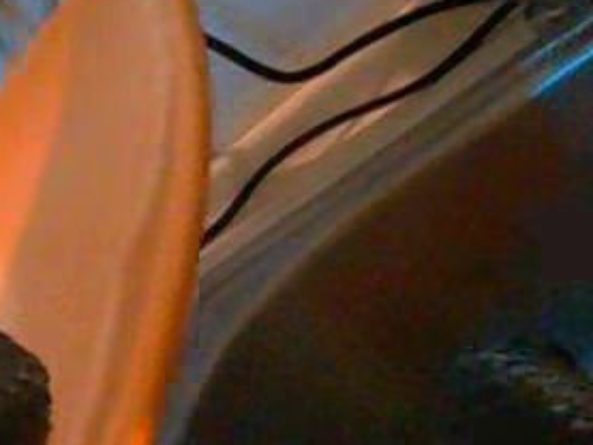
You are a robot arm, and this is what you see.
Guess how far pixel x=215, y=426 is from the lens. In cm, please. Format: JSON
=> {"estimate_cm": 40.6}
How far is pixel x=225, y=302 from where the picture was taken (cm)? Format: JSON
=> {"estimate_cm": 46.6}
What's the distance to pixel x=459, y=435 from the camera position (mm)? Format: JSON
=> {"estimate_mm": 95}
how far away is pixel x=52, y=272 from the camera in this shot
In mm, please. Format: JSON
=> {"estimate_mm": 193}
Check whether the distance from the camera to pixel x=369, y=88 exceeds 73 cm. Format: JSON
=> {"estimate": false}
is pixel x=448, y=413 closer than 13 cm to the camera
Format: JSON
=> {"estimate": true}
